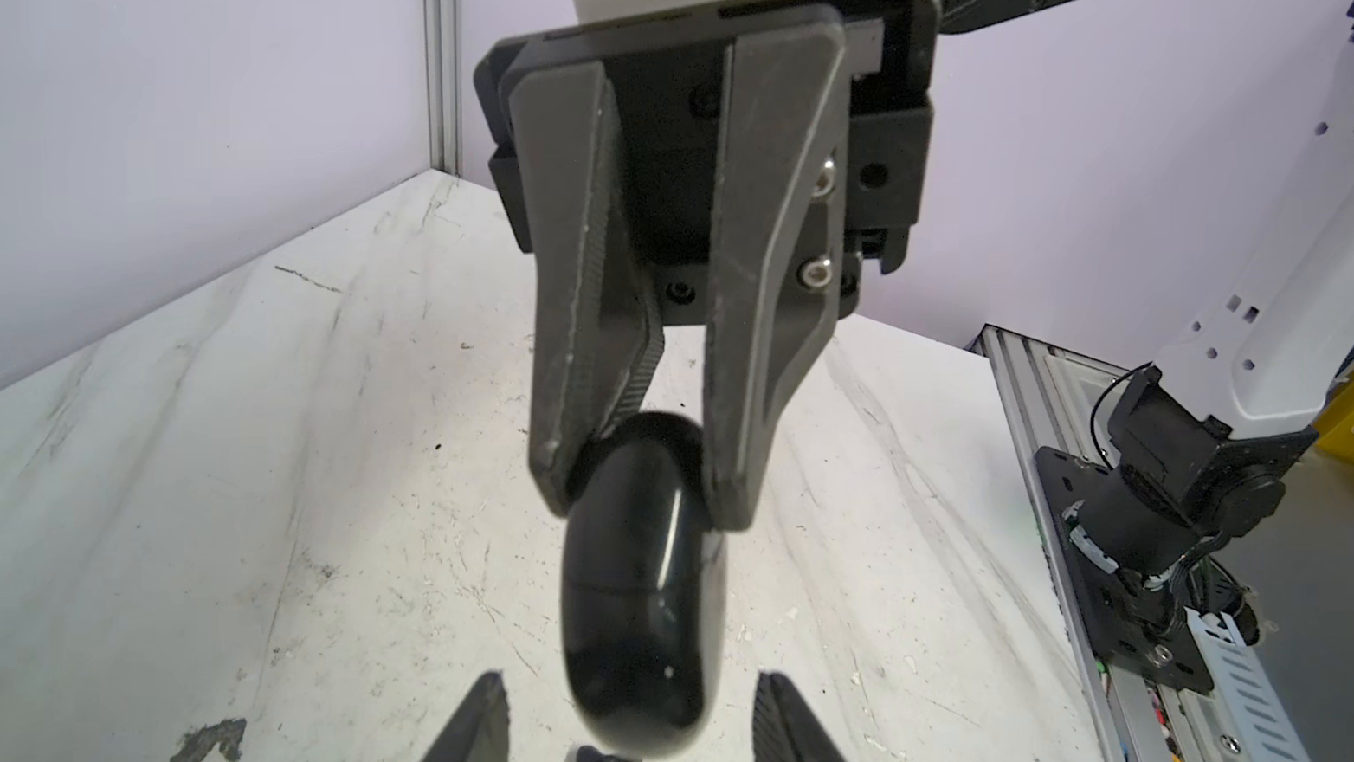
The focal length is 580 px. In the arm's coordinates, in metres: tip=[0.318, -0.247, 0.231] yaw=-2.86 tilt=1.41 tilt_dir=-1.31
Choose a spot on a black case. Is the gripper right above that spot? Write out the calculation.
Black case: pixel (637, 612)
Where the gripper would land: (641, 705)
Gap right in the picture ≈ -0.005 m
Gap up in the picture ≈ -0.003 m
Picture right, in the arm's axes = (cos(yaw), sin(yaw)) = (cos(-2.86), sin(-2.86)) = (-0.961, -0.278)
Picture up, in the arm's axes = (-sin(yaw), cos(yaw)) = (0.278, -0.961)
Move = gap right * picture right + gap up * picture up = -0.005 * (-0.961, -0.278) + (-0.003) * (0.278, -0.961) = (0.004, 0.004) m
Goal = tip + move = (0.318, -0.247) + (0.004, 0.004) = (0.322, -0.243) m
Length of the move = sqrt(0.004^2 + 0.004^2) = 0.006 m
Lined up (within 0.02 m)? 0.006 < 0.02, so yes
